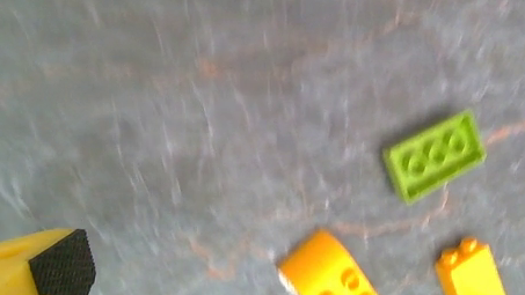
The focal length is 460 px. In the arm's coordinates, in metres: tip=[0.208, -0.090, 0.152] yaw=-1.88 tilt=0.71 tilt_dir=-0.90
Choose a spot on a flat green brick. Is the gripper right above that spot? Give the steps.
Flat green brick: at (435, 154)
Where the gripper would land: (189, 188)
Error right in the image ≈ 0.144 m
Error up in the image ≈ 0.013 m
Image right, in the arm's axes = (cos(yaw), sin(yaw)) = (cos(-1.88), sin(-1.88)) = (-0.304, -0.953)
Image up, in the arm's axes = (-sin(yaw), cos(yaw)) = (0.953, -0.304)
Move = error right · image right + error up · image up = 0.144 · (-0.304, -0.953) + 0.013 · (0.953, -0.304) = (-0.031, -0.141) m
Target = tip + move = (0.208, -0.090) + (-0.031, -0.141) = (0.177, -0.231) m
Distance to move = √((-0.031)² + (-0.141)²) = 0.144 m
Lined up (within 0.02 m)? 0.144 ≥ 0.02, so no
